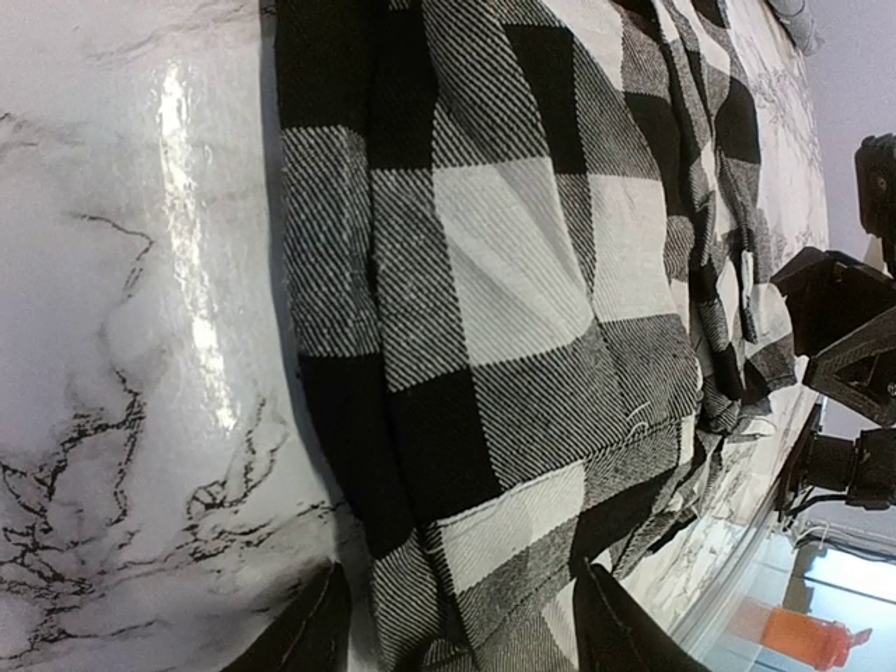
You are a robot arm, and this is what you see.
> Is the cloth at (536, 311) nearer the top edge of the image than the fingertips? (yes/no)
Yes.
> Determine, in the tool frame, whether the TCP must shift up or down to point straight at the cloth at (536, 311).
You'd move up.
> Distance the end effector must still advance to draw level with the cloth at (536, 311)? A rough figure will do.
Close to 1 inch.
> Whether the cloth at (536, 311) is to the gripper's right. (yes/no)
Yes.
